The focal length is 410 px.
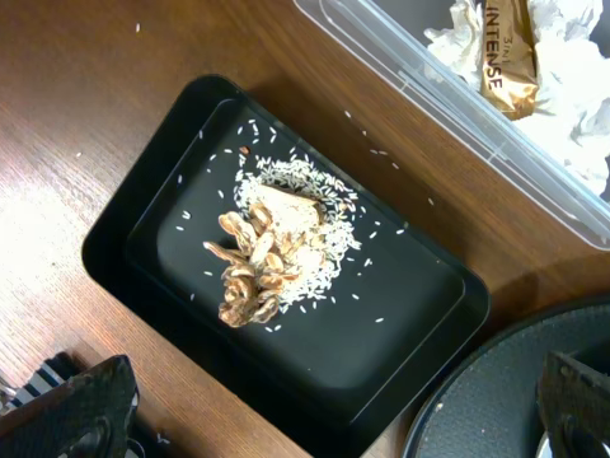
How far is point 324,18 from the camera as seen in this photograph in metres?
0.316

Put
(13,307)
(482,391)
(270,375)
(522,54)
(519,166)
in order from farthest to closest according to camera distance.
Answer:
1. (13,307)
2. (270,375)
3. (482,391)
4. (519,166)
5. (522,54)

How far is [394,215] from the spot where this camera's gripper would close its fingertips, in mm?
235

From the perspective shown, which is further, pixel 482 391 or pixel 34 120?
pixel 34 120

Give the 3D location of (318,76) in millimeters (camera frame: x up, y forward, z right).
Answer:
(119, 323, 11)

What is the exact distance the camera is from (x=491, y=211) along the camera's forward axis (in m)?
0.308

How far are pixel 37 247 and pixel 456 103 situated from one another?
37.7 cm

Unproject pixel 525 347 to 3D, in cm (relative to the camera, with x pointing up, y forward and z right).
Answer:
(-9.4, 30.9, 17.3)

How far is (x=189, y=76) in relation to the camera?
0.343 m

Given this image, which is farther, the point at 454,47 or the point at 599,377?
the point at 454,47

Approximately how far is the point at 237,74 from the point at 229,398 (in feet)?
0.900

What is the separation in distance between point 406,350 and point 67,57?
373 millimetres

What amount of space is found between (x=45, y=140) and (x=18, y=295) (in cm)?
14.4

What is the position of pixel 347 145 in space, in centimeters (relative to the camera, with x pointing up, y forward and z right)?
(6.5, 32.4, 3.4)

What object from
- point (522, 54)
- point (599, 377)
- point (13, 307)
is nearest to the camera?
point (599, 377)

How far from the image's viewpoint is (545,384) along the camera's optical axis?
88 mm

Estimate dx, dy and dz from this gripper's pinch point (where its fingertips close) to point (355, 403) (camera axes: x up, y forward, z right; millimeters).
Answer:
(-113, 249, 35)

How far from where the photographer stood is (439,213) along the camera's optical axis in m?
0.316

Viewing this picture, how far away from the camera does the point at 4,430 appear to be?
66mm

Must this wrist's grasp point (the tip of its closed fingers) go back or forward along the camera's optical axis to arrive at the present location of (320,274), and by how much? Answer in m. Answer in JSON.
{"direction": "forward", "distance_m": 0.241}

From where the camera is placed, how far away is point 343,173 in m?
0.314

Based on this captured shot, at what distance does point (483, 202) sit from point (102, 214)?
0.959ft

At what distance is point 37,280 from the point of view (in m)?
0.391

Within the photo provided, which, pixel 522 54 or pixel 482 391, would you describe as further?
pixel 482 391

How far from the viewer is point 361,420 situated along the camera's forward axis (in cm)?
34.1

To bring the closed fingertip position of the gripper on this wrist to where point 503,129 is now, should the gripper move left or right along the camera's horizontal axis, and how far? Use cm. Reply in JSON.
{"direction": "right", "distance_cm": 9.8}

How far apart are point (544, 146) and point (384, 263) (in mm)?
145
